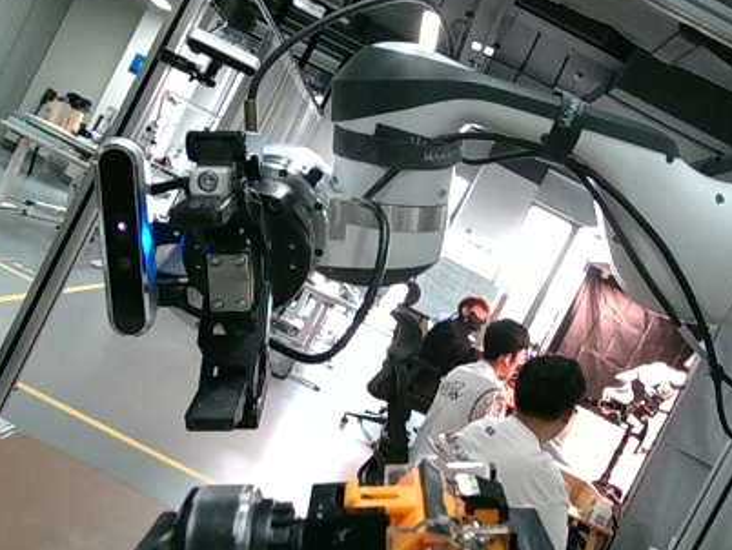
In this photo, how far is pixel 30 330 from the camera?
3.875ft

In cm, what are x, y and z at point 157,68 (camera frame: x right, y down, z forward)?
(-33.6, -33.4, 115.0)

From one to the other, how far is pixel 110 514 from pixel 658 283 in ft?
3.10

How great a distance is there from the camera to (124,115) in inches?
45.31

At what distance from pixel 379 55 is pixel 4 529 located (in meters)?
0.85

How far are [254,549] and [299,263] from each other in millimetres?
292

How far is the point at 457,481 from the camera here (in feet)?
0.51

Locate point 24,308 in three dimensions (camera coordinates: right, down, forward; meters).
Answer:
(-0.561, 0.056, 1.180)

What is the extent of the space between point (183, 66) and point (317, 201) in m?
0.79

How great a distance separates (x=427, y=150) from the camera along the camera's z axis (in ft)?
1.58

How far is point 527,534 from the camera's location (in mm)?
139

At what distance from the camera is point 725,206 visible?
47.2 centimetres

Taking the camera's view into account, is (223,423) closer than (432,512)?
No

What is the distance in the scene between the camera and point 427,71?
0.47 m

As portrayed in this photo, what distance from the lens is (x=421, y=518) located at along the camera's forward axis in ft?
0.47

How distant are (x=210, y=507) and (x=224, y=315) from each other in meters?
0.27

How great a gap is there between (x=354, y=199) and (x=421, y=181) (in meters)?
0.05

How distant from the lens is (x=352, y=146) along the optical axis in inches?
19.62

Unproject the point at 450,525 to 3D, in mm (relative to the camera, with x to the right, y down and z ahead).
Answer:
(17, 50, 139)
